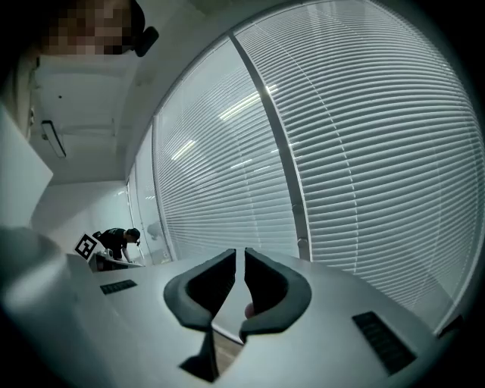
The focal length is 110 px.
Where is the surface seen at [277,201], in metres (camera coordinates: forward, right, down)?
(0.387, 0.128, 0.033)

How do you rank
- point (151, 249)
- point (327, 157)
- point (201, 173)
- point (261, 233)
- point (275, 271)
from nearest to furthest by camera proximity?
1. point (275, 271)
2. point (327, 157)
3. point (261, 233)
4. point (201, 173)
5. point (151, 249)

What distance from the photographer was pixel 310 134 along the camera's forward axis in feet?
0.993

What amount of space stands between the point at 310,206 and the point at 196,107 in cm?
80.7

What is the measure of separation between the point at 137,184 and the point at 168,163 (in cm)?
138.3

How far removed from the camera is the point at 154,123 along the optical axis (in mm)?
993

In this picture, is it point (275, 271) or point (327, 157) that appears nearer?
point (275, 271)

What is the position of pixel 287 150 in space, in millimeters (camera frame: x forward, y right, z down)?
(328, 143, -127)

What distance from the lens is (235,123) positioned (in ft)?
1.497

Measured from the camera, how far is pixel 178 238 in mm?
817

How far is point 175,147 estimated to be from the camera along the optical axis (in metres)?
0.742

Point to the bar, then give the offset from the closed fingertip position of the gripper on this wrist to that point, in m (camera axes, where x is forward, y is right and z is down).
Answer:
(285,150), offset (0.225, 0.144, -0.181)

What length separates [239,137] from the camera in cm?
45.2

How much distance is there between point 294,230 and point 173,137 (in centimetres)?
98.8

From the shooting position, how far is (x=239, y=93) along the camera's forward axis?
16.98 inches

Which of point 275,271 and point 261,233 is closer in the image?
point 275,271

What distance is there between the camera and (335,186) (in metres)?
0.279

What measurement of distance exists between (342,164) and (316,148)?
0.089 meters
